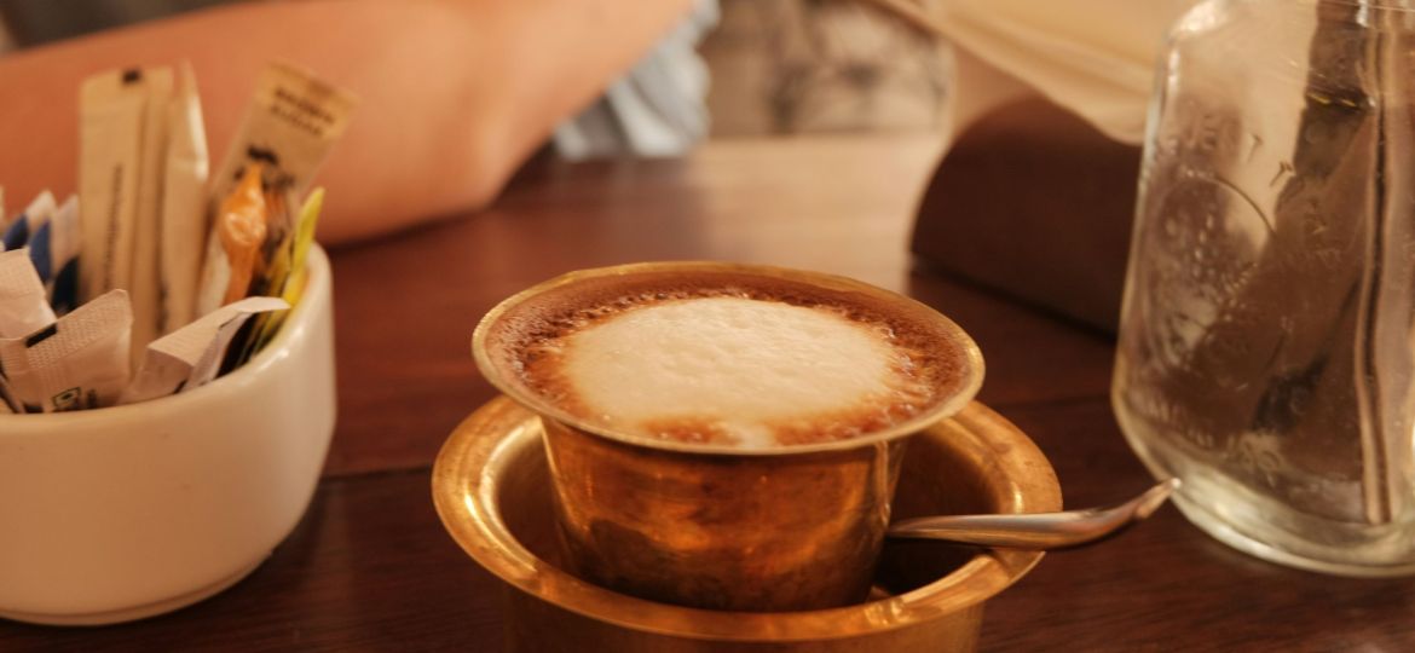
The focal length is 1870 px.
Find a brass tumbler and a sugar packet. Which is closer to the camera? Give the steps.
Brass tumbler: pixel (723, 487), depth ≈ 27.5 cm
Sugar packet: pixel (122, 186), depth ≈ 36.1 cm
Compare the depths: 27.5 < 36.1
Closer to the camera: brass tumbler
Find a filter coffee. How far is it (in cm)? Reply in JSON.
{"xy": [731, 358], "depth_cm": 29.5}
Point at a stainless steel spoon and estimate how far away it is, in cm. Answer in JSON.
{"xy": [1038, 524], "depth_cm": 28.8}
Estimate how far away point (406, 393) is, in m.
0.413
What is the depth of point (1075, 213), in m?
0.452
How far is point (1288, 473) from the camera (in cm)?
34.1
